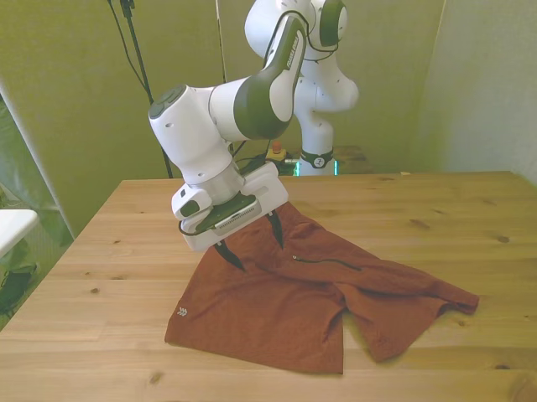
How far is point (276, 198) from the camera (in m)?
0.590
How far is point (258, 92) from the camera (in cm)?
46.5
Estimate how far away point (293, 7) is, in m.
0.623
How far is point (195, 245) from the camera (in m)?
0.580
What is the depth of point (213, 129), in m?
0.498
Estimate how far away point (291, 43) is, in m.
0.542
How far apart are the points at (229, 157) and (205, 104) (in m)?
0.090
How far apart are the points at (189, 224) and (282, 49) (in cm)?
32.3
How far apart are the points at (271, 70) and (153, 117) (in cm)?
18.7
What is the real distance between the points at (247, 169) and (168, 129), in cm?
15.2
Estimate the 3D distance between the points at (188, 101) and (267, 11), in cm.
26.8
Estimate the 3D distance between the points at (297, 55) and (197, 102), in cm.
20.0
